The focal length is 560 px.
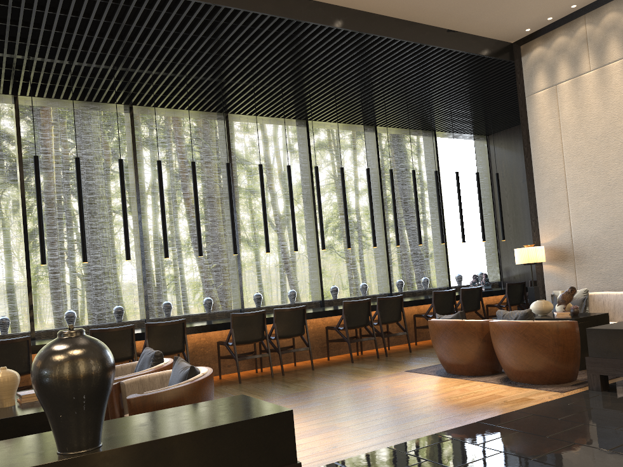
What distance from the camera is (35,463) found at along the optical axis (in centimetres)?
203

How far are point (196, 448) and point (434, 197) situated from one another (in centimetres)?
962

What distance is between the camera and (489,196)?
39.8 feet

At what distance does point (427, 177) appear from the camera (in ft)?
37.0

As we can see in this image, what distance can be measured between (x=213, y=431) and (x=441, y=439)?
6.05 ft

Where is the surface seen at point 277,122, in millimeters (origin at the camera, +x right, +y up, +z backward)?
(-583, 1887, -9675)

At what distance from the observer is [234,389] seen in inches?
243

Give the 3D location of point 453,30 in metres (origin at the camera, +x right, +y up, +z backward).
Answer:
(1.83, 2.61, -7.39)

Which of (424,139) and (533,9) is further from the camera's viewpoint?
(424,139)

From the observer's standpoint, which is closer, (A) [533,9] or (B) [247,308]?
(A) [533,9]

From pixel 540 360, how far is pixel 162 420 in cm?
358

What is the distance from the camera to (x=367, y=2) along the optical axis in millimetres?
6456

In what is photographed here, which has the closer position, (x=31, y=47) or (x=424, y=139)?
(x=31, y=47)

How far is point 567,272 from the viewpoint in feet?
23.9

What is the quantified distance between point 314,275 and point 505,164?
4.99 m

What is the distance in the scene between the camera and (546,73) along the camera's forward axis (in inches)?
297

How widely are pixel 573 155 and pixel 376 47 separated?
285 cm

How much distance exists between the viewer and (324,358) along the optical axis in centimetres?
809

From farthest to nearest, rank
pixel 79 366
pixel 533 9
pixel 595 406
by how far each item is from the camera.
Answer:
pixel 533 9 > pixel 595 406 > pixel 79 366

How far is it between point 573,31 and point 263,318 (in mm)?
5290

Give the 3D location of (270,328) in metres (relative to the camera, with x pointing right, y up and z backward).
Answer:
(-0.56, -1.32, -7.75)

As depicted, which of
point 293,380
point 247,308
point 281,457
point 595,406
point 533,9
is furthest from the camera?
point 247,308

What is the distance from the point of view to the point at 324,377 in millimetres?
6442
